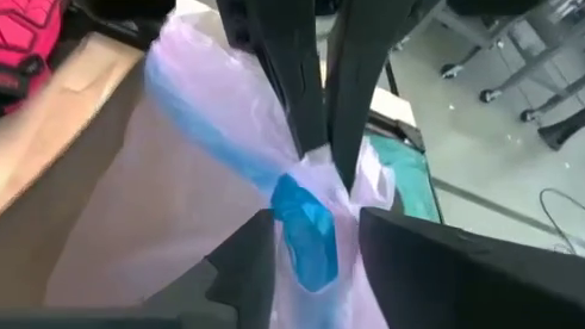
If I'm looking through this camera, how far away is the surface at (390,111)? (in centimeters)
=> 79.6 centimeters or so.
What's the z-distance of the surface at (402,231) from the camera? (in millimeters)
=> Estimated at 87 millimeters.
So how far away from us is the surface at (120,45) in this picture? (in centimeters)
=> Maybe 53.3 centimeters.
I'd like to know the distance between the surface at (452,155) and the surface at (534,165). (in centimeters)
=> The distance is about 106.9 centimeters.
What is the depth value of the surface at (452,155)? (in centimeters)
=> Roughly 256.9 centimeters.
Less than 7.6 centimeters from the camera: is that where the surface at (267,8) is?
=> No.
